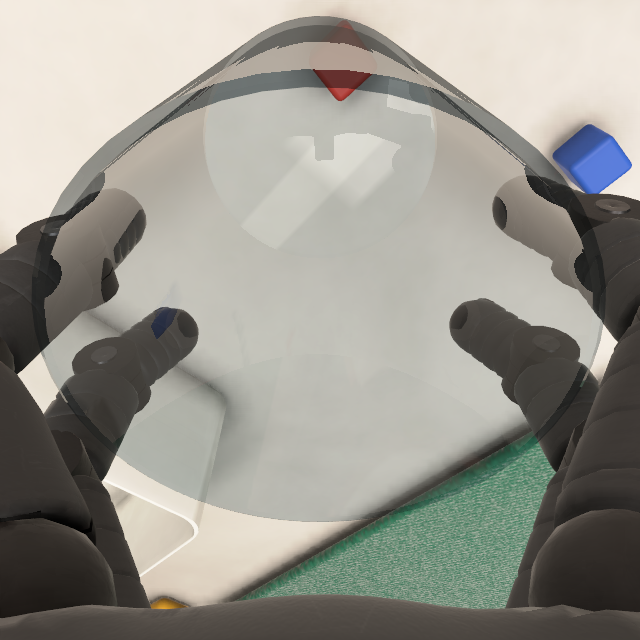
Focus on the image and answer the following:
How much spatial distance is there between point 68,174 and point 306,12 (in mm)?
262

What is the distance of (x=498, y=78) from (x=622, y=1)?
10.1cm

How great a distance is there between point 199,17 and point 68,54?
115 millimetres

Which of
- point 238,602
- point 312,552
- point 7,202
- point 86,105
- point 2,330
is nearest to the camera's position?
point 238,602

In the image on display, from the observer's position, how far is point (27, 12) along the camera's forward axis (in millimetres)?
382

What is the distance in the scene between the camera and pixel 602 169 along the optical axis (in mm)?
407

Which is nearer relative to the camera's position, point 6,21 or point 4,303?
point 4,303

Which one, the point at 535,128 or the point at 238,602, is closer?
the point at 238,602

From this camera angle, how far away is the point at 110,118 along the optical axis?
0.428 m

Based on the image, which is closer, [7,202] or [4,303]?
[4,303]

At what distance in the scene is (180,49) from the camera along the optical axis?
397mm

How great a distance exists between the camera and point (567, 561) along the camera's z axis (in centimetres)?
4.4

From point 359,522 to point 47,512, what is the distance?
0.814m

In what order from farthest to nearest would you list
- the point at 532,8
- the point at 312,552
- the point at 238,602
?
the point at 312,552, the point at 532,8, the point at 238,602

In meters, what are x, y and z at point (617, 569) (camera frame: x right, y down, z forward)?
(0.025, 0.021, 0.041)

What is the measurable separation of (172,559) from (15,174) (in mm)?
699

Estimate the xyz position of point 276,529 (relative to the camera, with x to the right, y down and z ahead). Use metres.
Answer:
(-0.073, 0.350, 0.808)

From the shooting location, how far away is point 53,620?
3.8cm

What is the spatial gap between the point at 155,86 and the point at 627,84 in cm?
40.2

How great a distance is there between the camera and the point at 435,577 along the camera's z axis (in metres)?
0.829

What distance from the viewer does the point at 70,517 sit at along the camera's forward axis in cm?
5.2

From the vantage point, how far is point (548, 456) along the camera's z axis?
10.6 cm

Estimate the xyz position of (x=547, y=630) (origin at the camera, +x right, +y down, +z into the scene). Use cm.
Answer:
(1.7, 2.3, 3.6)
